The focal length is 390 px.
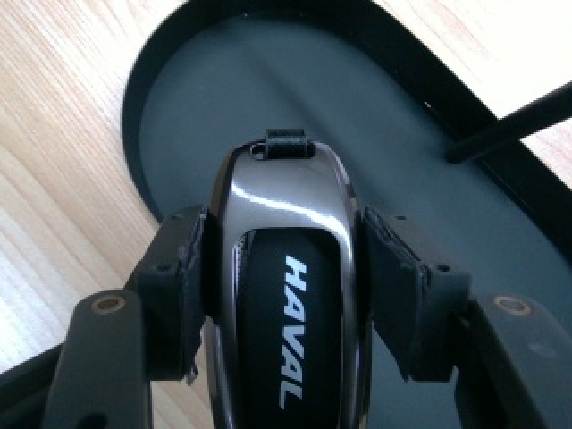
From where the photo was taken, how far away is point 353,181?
0.21 metres

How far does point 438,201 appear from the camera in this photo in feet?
0.72

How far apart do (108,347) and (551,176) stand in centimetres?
21.1

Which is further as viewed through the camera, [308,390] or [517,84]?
[517,84]

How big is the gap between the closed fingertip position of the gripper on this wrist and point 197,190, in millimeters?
105

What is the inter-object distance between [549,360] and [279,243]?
0.154 feet

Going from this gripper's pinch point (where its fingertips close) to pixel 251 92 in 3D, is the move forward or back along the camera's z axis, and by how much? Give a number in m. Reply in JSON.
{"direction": "forward", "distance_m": 0.103}

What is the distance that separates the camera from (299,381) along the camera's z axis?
0.08m

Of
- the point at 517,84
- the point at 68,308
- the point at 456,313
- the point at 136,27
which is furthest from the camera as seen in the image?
the point at 517,84

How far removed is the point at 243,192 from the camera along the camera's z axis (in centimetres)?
8.2

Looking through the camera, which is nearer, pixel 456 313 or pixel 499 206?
pixel 456 313

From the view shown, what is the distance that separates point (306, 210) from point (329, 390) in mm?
38

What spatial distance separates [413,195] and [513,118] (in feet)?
0.20

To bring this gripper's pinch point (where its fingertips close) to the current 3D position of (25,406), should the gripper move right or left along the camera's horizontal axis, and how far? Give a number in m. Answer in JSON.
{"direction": "left", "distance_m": 0.038}

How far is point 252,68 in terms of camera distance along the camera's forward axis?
0.22 meters

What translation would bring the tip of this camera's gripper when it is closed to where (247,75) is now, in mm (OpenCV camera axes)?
(-21, -84, 103)

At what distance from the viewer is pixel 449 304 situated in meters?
0.07

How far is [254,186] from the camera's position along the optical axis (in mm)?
83

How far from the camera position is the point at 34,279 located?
190 millimetres

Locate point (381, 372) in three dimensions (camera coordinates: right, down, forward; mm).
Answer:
(48, 81, 203)

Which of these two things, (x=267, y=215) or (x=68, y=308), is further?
(x=68, y=308)

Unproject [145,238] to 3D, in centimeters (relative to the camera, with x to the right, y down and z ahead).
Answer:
(-7.4, 1.3, 19.9)

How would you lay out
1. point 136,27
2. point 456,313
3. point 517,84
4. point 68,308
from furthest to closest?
1. point 517,84
2. point 136,27
3. point 68,308
4. point 456,313

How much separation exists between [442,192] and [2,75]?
251mm

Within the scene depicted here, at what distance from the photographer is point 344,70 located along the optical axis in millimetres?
222

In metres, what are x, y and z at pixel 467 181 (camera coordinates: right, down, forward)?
(0.098, -0.018, 0.221)

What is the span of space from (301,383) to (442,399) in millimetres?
158
